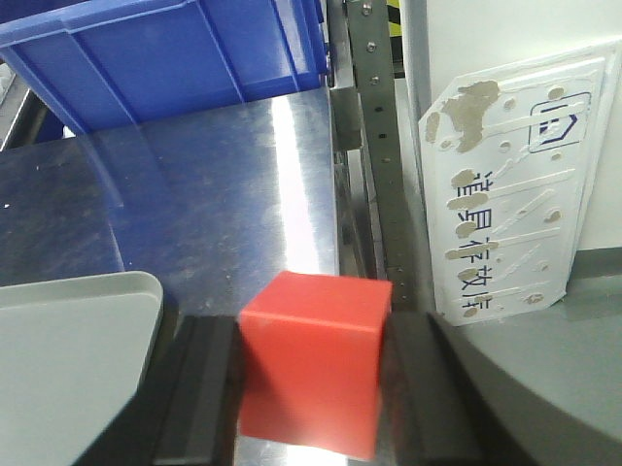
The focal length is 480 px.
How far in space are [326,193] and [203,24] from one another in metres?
0.21

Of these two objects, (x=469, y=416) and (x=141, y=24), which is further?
(x=141, y=24)

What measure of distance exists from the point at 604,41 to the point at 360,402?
2.446 feet

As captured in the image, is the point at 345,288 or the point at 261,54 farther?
the point at 261,54

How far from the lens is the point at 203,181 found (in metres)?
0.44

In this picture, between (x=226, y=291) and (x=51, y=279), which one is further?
(x=51, y=279)

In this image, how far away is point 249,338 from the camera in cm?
10.9

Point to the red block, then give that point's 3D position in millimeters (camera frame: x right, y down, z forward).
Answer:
(313,368), at (0, 34, 108)

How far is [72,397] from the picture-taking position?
1.037 feet

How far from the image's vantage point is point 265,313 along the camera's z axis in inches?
4.26

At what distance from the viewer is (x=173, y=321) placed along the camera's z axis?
34.1 cm

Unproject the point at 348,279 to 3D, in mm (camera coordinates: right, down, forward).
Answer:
(10, 18, 135)

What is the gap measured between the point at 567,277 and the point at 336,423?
105.8 centimetres

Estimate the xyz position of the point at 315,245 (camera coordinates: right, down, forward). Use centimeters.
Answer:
(0.2, 2.2, 36.1)

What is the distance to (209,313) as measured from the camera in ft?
1.11

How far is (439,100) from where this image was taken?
0.72m

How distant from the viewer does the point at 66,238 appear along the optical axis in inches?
17.00

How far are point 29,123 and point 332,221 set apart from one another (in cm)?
47.4

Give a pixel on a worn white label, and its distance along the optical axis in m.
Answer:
(509,185), 0.834 m
